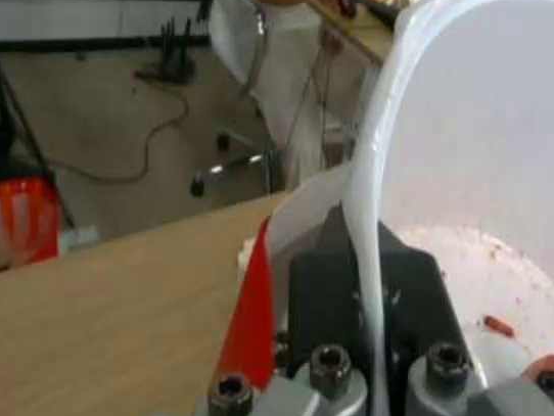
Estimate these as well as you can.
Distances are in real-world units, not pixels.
Estimate the distance that separates the spot at pixel (245, 81) and the spot at pixel (150, 175). -> Approximately 0.59 meters.
The spot at pixel (150, 175) or the spot at pixel (136, 339), which one's closer? -> The spot at pixel (136, 339).
Which is closest to the camera between the spot at pixel (173, 244) and the spot at pixel (138, 202)? -> The spot at pixel (173, 244).
How far into the scene is the spot at pixel (75, 64), counting from the camera? -> Approximately 2.70 meters.
Depth estimate for the spot at pixel (405, 169), please. -> Approximately 0.20 meters.
Estimate how far from the lens the spot at pixel (245, 81) is. -> Approximately 1.92 meters.
